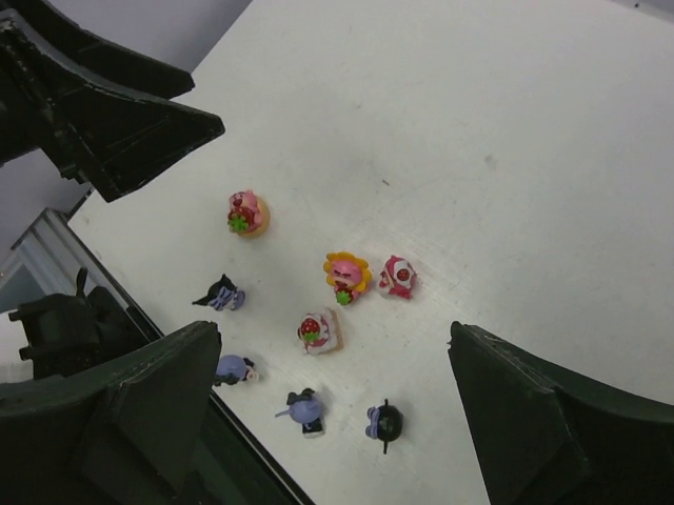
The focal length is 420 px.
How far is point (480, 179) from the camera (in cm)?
50.1
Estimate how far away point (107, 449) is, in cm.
7.6
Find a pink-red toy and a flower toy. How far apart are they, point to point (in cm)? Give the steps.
Pink-red toy: pixel (396, 281), depth ~ 44.6 cm
Flower toy: pixel (350, 276), depth ~ 46.3 cm
Difference across the image ~ 4.9 cm
Depth difference = 46.3 - 44.6 = 1.7 cm
Total distance = sqrt(difference across the image**2 + depth difference**2) = sqrt(4.9**2 + 1.7**2) = 5.2 cm
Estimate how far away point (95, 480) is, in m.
0.072
